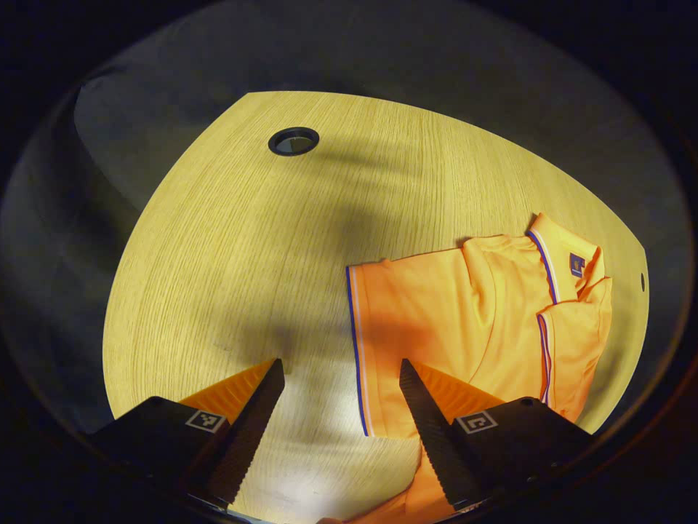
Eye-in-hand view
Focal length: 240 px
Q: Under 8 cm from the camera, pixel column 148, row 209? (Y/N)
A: N
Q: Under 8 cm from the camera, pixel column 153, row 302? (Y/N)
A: N
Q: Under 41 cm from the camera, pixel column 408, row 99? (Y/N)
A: Y
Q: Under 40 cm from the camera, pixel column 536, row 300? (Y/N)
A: Y
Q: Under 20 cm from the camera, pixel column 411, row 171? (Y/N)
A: N
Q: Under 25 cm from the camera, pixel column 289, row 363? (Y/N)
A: Y
